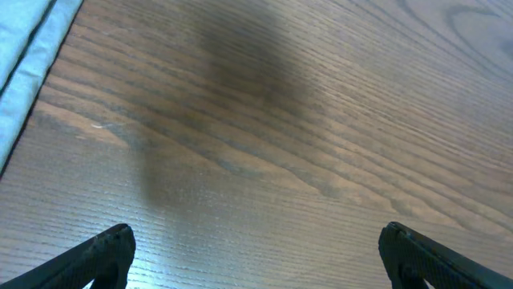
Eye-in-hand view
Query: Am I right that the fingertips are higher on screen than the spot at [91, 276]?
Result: yes
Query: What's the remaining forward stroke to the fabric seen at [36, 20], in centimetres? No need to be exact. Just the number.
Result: 12
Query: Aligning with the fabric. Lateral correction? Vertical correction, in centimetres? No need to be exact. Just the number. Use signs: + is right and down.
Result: -15, -7
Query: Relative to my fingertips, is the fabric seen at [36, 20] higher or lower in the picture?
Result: higher
